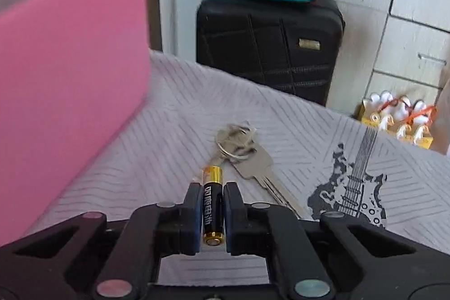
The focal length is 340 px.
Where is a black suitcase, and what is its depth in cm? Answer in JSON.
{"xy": [280, 45], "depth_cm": 78.1}
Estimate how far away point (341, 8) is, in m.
0.894
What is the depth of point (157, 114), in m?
0.241
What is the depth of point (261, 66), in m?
0.828
